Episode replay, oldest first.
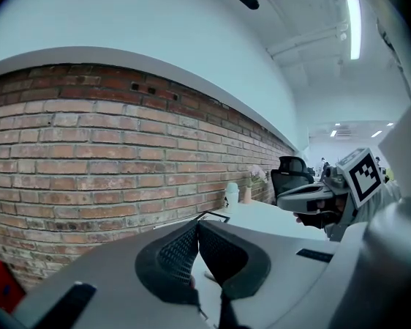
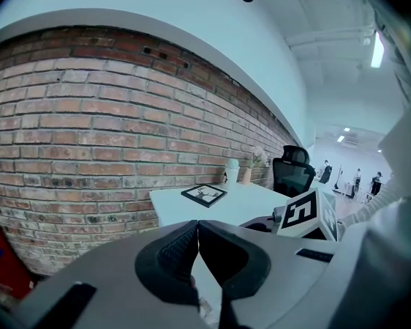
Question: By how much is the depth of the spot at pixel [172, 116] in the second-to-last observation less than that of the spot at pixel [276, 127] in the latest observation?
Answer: 26.1in

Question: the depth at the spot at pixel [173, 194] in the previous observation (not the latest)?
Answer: 19.5in

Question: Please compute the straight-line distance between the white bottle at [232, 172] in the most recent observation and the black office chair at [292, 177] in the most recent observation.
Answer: 30.8in

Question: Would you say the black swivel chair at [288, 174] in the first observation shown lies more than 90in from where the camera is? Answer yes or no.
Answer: no

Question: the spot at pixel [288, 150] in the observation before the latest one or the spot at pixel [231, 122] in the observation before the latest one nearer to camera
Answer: the spot at pixel [231, 122] in the observation before the latest one

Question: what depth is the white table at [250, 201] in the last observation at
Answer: 21.2in

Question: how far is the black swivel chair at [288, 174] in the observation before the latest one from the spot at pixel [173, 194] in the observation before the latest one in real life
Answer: 41.2in

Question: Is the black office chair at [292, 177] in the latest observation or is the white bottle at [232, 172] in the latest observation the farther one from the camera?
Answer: the black office chair

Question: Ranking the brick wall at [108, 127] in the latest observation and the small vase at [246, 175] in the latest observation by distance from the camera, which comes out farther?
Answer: the small vase

